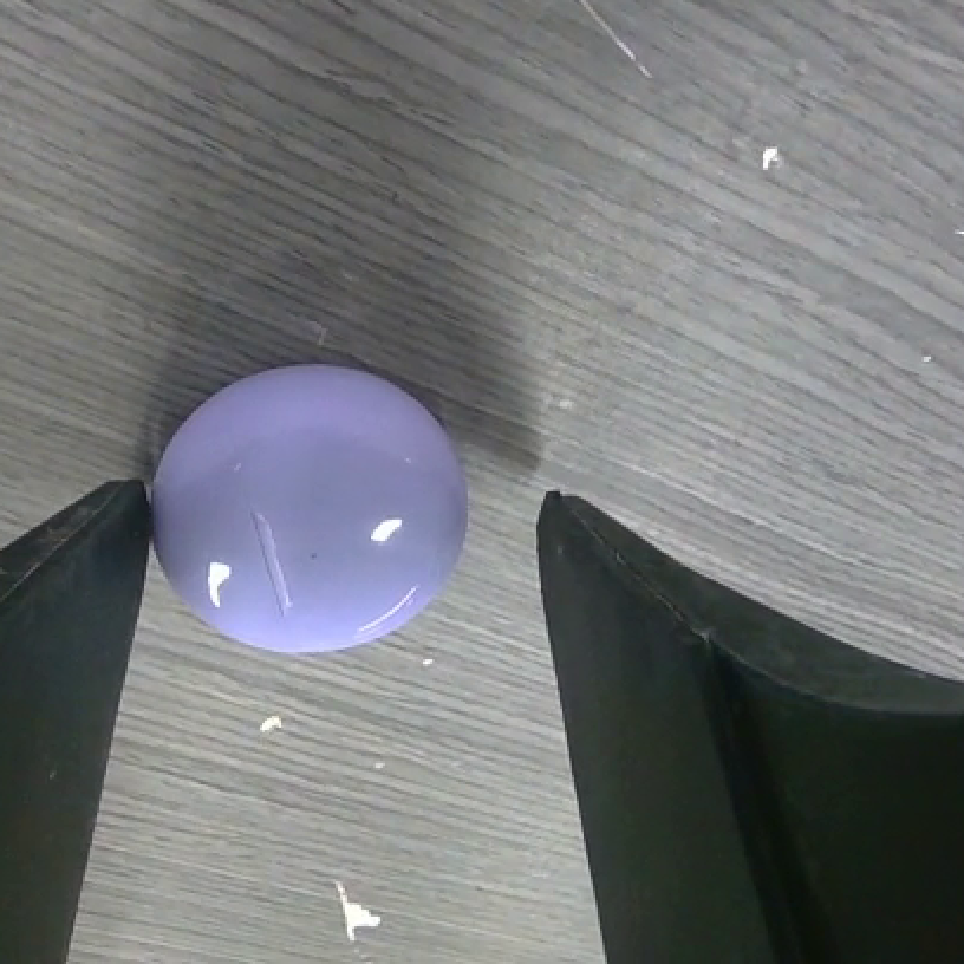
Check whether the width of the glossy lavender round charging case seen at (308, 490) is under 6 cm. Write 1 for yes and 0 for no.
1
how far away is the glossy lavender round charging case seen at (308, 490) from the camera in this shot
About 13.2 cm.
